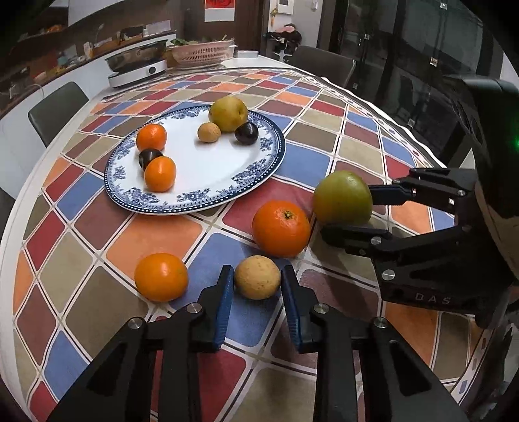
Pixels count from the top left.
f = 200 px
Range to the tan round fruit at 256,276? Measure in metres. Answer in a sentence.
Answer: From the viewpoint of this photo, the tan round fruit at 256,276 is 0.105 metres away.
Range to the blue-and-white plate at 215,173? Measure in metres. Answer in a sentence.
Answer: From the viewpoint of this photo, the blue-and-white plate at 215,173 is 0.192 metres away.
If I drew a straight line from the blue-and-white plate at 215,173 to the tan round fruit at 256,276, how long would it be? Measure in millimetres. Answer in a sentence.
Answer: The estimated distance from the tan round fruit at 256,276 to the blue-and-white plate at 215,173 is 123 millimetres.
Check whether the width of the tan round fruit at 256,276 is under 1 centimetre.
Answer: no
